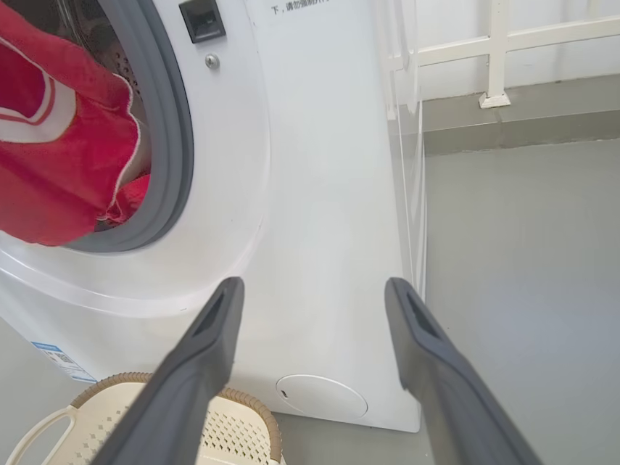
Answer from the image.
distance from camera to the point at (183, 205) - 10.9 in
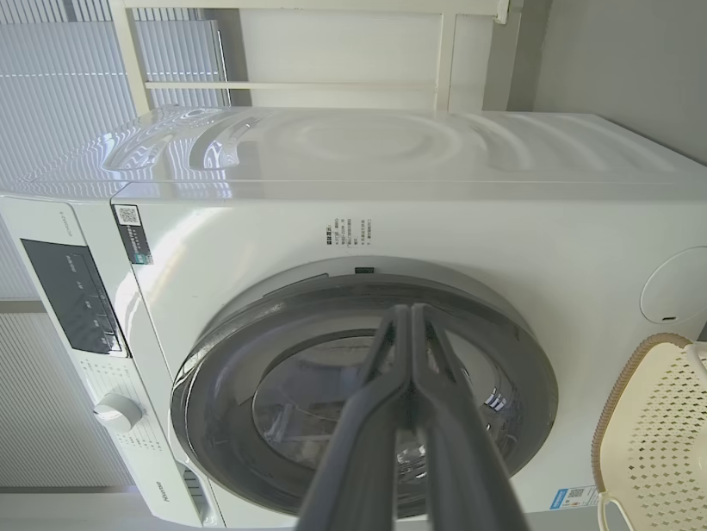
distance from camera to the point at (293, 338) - 17.4 in
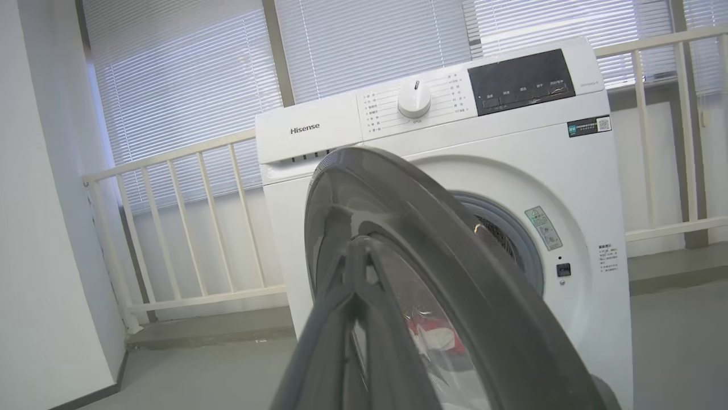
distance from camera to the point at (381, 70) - 42.1 in
